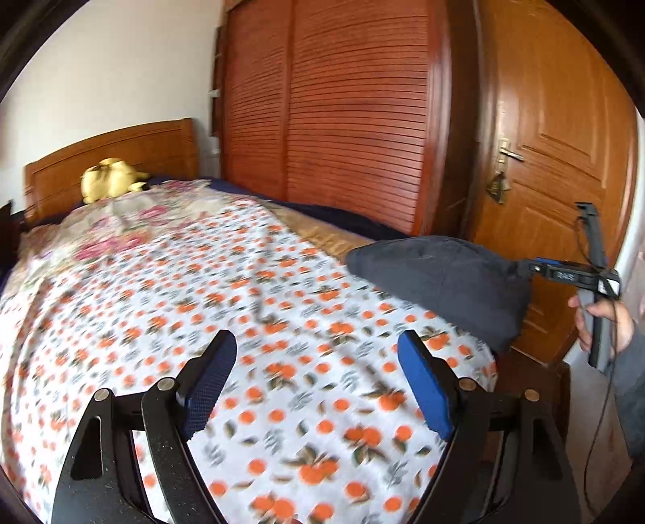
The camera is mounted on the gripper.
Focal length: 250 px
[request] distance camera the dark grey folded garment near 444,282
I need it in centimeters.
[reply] 40.9 centimeters from the camera.
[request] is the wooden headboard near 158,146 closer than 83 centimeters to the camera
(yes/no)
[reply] no
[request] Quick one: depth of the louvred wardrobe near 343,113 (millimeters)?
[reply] Approximately 752 millimeters.
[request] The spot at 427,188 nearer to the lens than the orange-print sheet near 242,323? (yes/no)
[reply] no
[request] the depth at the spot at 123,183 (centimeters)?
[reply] The spot at 123,183 sits about 111.1 centimeters away.
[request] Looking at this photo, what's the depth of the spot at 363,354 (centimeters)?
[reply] About 37.9 centimeters.
